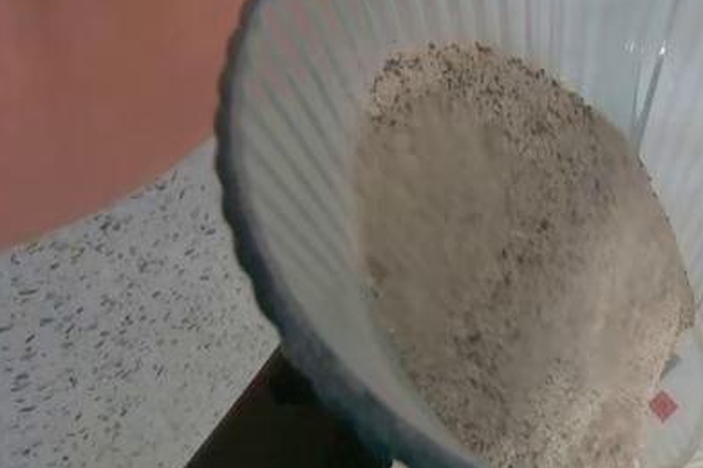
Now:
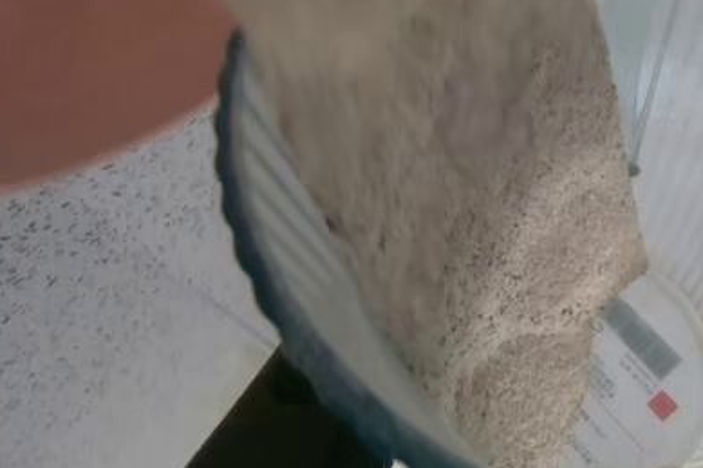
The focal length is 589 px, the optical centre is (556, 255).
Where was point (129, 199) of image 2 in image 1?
[217, 282]
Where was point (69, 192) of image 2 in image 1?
[157, 281]
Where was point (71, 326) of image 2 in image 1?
[187, 413]
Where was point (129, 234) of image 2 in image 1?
[225, 316]
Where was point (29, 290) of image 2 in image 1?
[139, 381]
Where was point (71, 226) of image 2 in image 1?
[166, 315]
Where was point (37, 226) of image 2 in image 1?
[132, 318]
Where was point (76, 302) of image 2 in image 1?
[188, 389]
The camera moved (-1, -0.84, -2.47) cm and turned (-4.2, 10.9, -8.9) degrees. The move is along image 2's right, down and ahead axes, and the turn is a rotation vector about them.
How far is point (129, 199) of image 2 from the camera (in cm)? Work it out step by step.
Same point in image 1: (217, 282)
Lens distortion: small
Corrected for the turn = (217, 282) rotated by (4.2, -10.9, 8.9) degrees = (50, 169)
Parallax in x = 50 − 129 = -79 px
Pixels from centre = 50 − 556 = -506 px
Depth = (focal length × move right − pixels from centre × move ahead) / parallax = (589 × (-1) − (-506) × (-2.47)) / (-79) = (-589 − 1249.82) / (-79) = -1838.82 / (-79) = 23.3 cm
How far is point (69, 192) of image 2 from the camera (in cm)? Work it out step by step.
Same point in image 1: (157, 281)
Lens distortion: small
Corrected for the turn = (157, 281) rotated by (4.2, -10.9, 8.9) degrees = (-30, 156)
Parallax in x = -30 − 69 = -99 px
Pixels from centre = -30 − 556 = -586 px
Depth = (focal length × move right − pixels from centre × move ahead) / parallax = (589 × (-1) − (-586) × (-2.47)) / (-99) = (-589 − 1447.42) / (-99) = -2036.42 / (-99) = 20.6 cm
